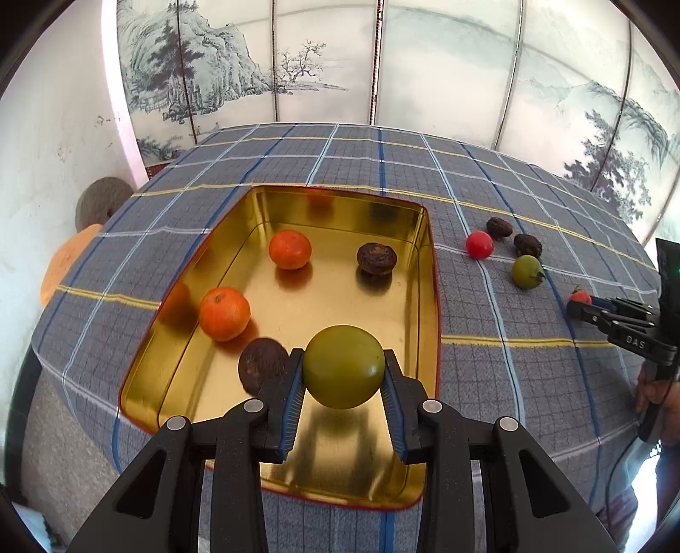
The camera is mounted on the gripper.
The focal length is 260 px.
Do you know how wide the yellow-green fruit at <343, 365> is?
around 0.033 meters
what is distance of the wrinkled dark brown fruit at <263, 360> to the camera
around 0.150 meters
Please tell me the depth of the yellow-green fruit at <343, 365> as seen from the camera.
around 0.096 meters
